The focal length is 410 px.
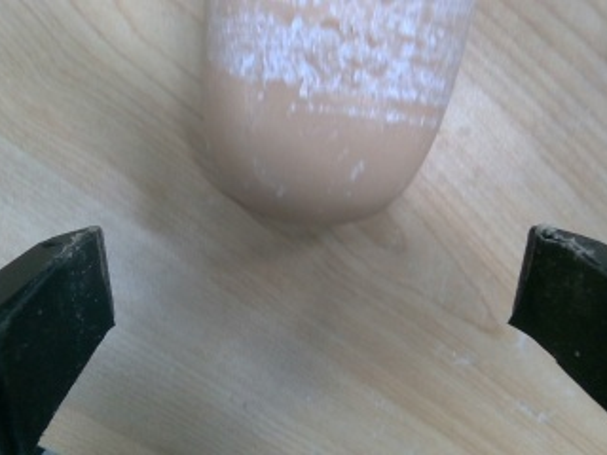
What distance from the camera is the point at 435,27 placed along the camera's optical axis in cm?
8.4

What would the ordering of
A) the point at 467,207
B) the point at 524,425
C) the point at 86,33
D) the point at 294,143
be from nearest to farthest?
the point at 294,143, the point at 86,33, the point at 467,207, the point at 524,425

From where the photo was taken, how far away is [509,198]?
0.128 metres

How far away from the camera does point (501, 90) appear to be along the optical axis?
11.8 centimetres

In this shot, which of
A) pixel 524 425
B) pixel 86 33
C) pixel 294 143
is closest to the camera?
pixel 294 143

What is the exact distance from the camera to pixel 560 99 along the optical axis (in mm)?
121

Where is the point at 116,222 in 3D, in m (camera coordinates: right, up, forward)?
(-0.052, 0.001, 0.113)

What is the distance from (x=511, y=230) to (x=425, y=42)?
0.074 meters

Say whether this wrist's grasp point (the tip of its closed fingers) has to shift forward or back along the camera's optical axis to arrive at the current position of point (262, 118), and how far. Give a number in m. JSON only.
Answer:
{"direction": "back", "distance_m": 0.039}

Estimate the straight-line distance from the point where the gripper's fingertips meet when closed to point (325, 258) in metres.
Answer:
0.013

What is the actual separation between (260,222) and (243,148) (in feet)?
0.147

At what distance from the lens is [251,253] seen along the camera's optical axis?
12.1cm

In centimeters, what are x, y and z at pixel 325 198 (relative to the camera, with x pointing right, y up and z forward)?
(0.5, 0.6, 9.1)

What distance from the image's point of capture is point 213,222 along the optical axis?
0.117 metres

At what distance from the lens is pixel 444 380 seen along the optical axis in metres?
0.146

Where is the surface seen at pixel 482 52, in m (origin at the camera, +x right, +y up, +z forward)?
(0.049, 0.048, 0.114)

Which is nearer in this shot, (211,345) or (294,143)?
(294,143)

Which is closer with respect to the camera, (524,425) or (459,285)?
(459,285)

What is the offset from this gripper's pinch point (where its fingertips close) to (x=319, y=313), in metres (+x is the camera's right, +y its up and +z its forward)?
(0.000, -0.021, 0.018)

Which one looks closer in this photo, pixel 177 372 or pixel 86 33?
pixel 86 33

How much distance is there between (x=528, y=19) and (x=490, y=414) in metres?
0.132

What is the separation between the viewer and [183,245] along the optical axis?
11.7 cm

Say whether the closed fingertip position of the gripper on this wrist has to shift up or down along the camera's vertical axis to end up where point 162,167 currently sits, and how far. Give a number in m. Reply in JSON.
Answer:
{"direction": "up", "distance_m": 0.023}

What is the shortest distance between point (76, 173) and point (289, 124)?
0.220 ft

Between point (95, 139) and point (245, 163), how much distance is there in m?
0.053

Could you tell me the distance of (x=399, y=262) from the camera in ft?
0.425

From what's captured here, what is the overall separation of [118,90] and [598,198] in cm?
14.6
